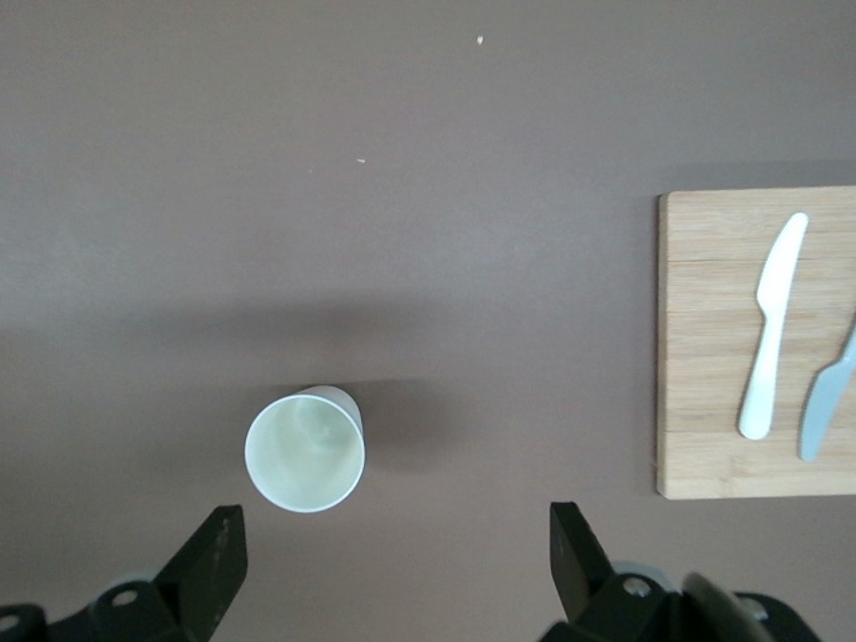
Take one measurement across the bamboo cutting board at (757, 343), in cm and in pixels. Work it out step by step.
Actual span ≈ 23.6 cm
Opposite edges: (757, 190), (757, 495)
Apparent span = 495 − 190 = 305 px
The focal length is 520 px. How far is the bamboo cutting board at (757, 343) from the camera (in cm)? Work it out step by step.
Distance from the camera = focal length × actual span ÷ apparent span = 520 × 23.6 ÷ 305 = 40.2 cm
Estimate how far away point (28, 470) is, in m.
0.41
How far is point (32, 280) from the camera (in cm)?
39.6
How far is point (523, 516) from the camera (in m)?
0.41
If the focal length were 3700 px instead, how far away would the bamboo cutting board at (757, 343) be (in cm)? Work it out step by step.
Distance from the camera = focal length × actual span ÷ apparent span = 3700 × 23.6 ÷ 305 = 286.3 cm
